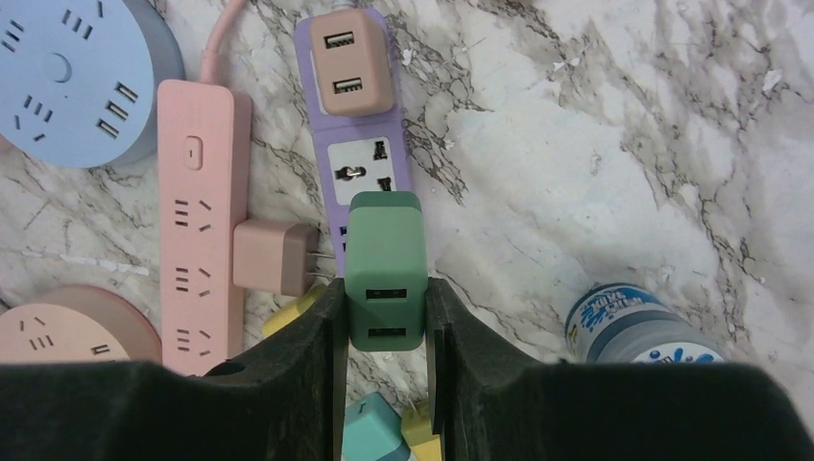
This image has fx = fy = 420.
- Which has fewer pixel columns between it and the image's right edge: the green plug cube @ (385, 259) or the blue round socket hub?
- The green plug cube
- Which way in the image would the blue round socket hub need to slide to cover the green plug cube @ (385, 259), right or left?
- Right
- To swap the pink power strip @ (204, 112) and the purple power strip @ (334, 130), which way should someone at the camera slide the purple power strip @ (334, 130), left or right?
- Left
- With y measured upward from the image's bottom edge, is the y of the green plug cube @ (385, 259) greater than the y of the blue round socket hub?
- No
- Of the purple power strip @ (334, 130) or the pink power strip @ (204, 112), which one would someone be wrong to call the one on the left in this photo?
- The purple power strip
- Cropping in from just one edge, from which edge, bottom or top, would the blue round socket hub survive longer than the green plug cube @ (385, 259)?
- Bottom
